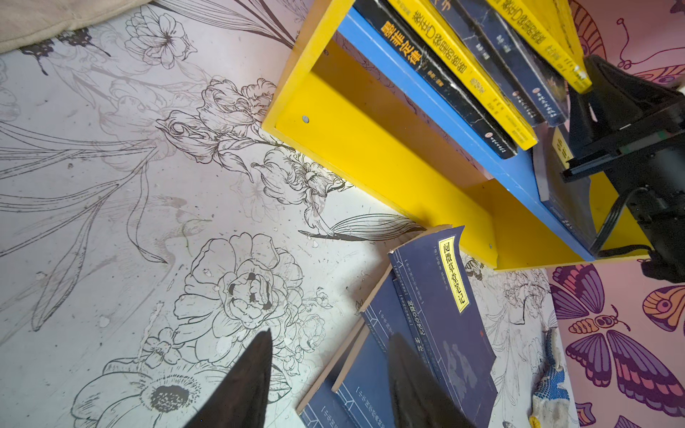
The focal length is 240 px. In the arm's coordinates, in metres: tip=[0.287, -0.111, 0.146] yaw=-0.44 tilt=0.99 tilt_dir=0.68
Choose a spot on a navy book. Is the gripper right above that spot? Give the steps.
Navy book: pixel (426, 260)
Where the gripper would land: (233, 331)
Offset right in the picture ≈ 0.211 m
Offset up in the picture ≈ 0.070 m
Picture right, in the arm's axes = (cos(yaw), sin(yaw)) = (cos(-0.44), sin(-0.44)) = (0.905, -0.426)
Picture up, in the arm's axes = (-sin(yaw), cos(yaw)) = (0.426, 0.905)
Move = offset right × picture right + offset up × picture up = 0.211 × (0.905, -0.426) + 0.070 × (0.426, 0.905) = (0.221, -0.027) m
Goal = tip + move = (0.287, -0.111) + (0.221, -0.027) = (0.508, -0.138) m
Distance to move = √(0.221² + (-0.027)²) = 0.223 m
Lined up (within 0.02 m)? 0.223 ≥ 0.02, so no
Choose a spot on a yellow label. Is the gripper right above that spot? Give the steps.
Yellow label: pixel (446, 244)
Where the gripper would land: (233, 331)
Offset right in the picture ≈ 0.250 m
Offset up in the picture ≈ 0.093 m
Picture right, in the arm's axes = (cos(yaw), sin(yaw)) = (cos(-0.44), sin(-0.44)) = (0.905, -0.426)
Picture up, in the arm's axes = (-sin(yaw), cos(yaw)) = (0.426, 0.905)
Move = offset right × picture right + offset up × picture up = 0.250 × (0.905, -0.426) + 0.093 × (0.426, 0.905) = (0.266, -0.022) m
Goal = tip + move = (0.287, -0.111) + (0.266, -0.022) = (0.553, -0.133) m
Distance to move = √(0.266² + (-0.022)²) = 0.267 m
Lined up (within 0.02 m)? 0.267 ≥ 0.02, so no
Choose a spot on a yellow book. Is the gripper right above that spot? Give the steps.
Yellow book: pixel (419, 14)
Where the gripper would land: (233, 331)
Offset right in the picture ≈ 0.051 m
Offset up in the picture ≈ 0.189 m
Picture right, in the arm's axes = (cos(yaw), sin(yaw)) = (cos(-0.44), sin(-0.44)) = (0.905, -0.426)
Picture up, in the arm's axes = (-sin(yaw), cos(yaw)) = (0.426, 0.905)
Move = offset right × picture right + offset up × picture up = 0.051 × (0.905, -0.426) + 0.189 × (0.426, 0.905) = (0.127, 0.149) m
Goal = tip + move = (0.287, -0.111) + (0.127, 0.149) = (0.414, 0.038) m
Distance to move = √(0.127² + 0.149²) = 0.196 m
Lined up (within 0.02 m)? 0.196 ≥ 0.02, so no
